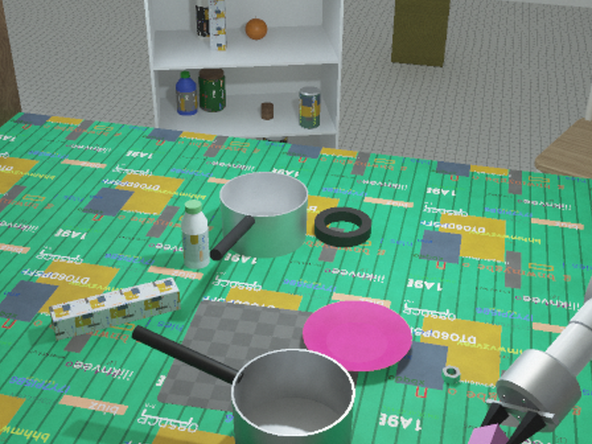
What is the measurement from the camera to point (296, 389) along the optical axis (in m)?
1.261

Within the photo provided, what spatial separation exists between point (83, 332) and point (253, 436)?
0.423 meters

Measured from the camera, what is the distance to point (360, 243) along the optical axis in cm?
162.7

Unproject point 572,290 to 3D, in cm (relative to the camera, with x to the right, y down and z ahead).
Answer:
(50.2, 12.3, 150.9)

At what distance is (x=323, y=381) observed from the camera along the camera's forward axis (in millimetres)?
1236

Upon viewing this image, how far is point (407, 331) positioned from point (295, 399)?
23.4 centimetres

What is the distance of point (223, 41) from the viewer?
253.8 cm

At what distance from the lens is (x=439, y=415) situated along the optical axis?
124.5cm

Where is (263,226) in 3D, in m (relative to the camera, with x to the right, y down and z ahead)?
(-0.060, 0.008, 1.547)

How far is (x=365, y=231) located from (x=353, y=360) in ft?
1.149

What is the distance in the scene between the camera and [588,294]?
95.6 cm

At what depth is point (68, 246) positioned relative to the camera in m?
1.616

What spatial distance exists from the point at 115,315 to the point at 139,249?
0.757 feet

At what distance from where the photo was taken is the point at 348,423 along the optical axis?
1.134 meters

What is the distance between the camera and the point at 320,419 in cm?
123.1

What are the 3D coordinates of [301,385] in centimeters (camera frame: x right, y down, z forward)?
(0.9, 24.4, 125.5)
